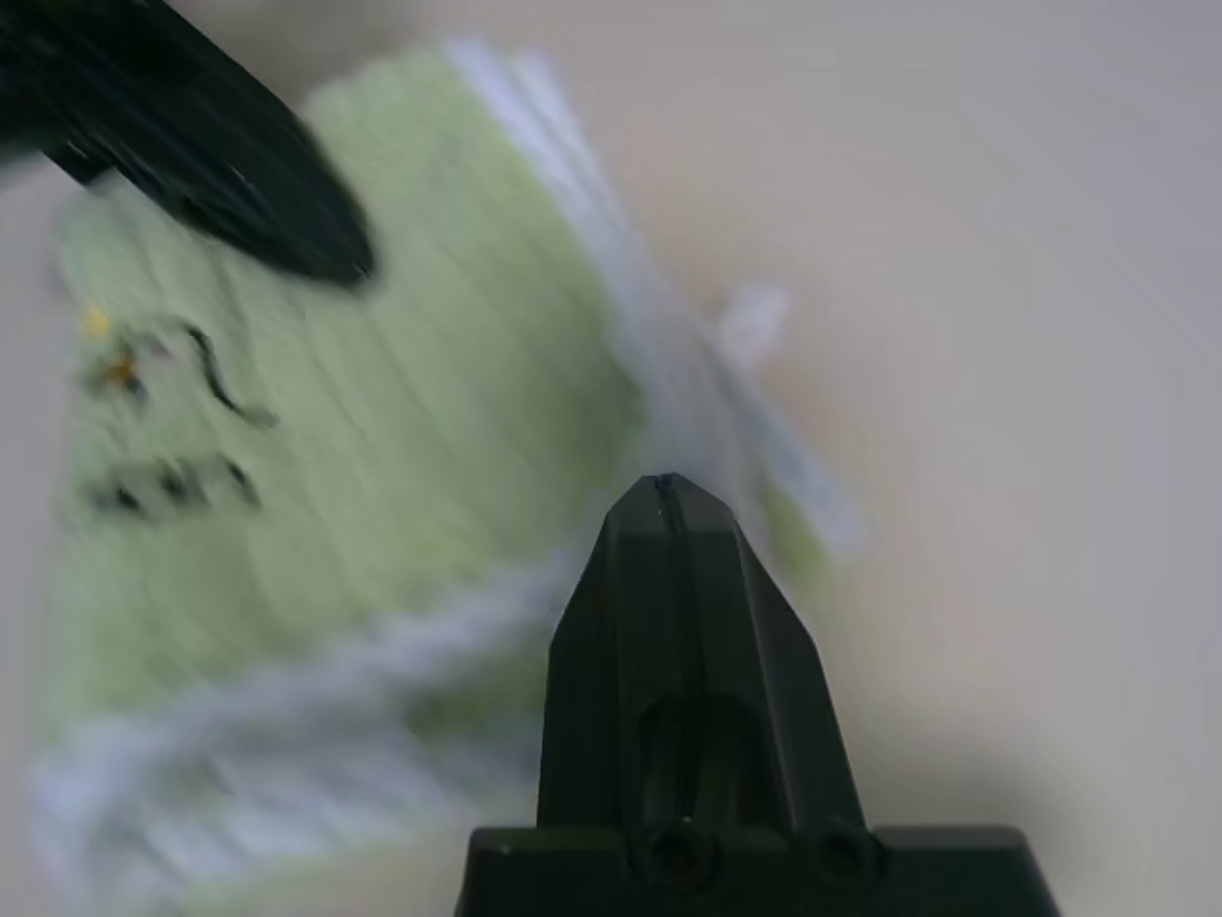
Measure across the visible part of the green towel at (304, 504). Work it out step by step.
True span ≈ 14.8 cm
Edges: (47, 621), (691, 329)
Span in the image = √((691 − 47)² + (621 − 329)²) = 707 px
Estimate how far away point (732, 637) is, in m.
0.09
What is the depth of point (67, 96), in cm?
16.2
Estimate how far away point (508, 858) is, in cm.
6.1
